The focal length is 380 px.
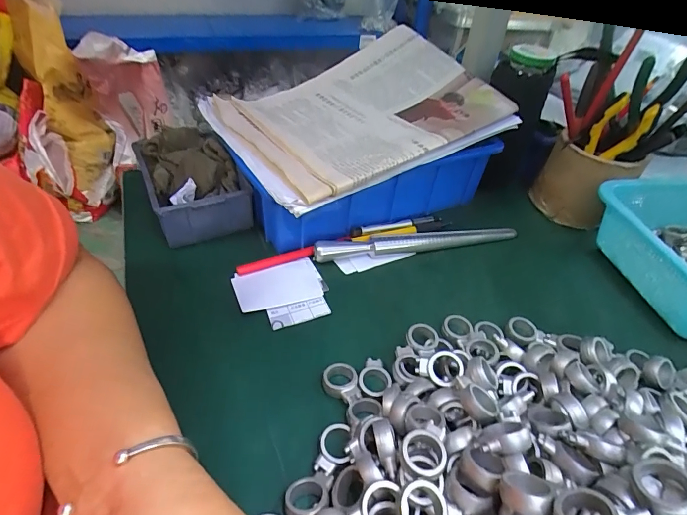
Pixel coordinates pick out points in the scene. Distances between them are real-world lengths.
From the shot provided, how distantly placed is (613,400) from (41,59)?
1822mm

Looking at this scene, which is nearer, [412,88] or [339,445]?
[339,445]

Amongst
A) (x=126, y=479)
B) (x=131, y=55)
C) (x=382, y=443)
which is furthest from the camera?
(x=131, y=55)

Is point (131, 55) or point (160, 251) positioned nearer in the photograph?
point (160, 251)

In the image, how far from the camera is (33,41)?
1312 millimetres

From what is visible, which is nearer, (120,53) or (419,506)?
(419,506)

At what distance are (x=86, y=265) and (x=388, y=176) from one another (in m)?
0.252

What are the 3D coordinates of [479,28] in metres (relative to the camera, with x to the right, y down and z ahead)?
(0.148, -0.249, 0.416)

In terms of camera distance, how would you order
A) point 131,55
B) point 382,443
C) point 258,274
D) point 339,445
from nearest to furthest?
point 382,443, point 339,445, point 258,274, point 131,55

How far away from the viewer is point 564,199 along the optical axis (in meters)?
0.462

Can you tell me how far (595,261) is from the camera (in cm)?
44.6

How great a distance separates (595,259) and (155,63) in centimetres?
168.7

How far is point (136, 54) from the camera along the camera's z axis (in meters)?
1.427

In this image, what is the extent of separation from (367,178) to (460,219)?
0.575 feet

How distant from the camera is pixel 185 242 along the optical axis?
0.394 m

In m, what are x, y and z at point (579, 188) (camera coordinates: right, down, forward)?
(0.278, -0.081, 0.449)

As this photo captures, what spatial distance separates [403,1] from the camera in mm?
1419

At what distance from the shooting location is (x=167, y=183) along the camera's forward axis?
1.327 ft

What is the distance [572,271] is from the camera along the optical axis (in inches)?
17.40

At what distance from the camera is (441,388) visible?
27.5 cm

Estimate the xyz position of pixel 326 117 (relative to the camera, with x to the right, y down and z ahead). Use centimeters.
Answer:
(-1.9, -15.5, 42.3)

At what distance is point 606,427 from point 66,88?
185.9cm

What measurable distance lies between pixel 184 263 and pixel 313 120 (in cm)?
21.0
